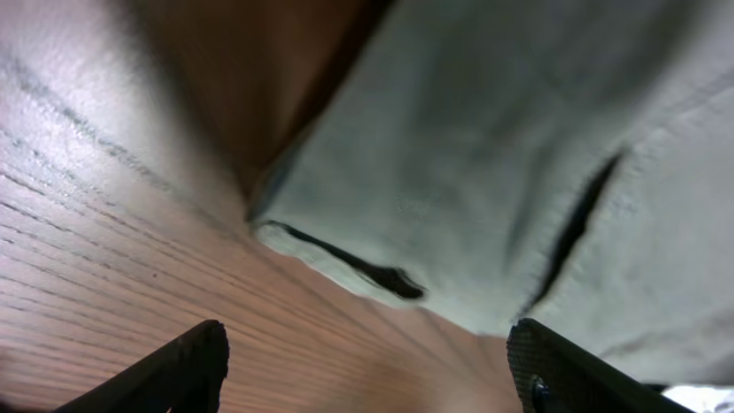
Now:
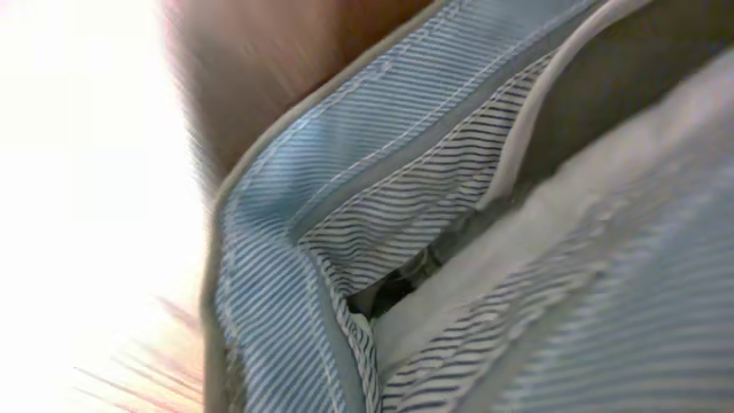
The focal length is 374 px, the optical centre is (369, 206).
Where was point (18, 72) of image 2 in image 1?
out of view
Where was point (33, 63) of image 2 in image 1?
out of view
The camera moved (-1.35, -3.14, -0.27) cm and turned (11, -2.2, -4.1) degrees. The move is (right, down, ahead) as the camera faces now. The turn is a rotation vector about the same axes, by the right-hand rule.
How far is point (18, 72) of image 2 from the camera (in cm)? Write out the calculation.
Match in image 1: out of view, so can't triangulate
Depth ≈ 5.6 cm
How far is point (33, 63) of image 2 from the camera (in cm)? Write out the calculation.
Match in image 1: out of view, so can't triangulate
Depth ≈ 5.6 cm
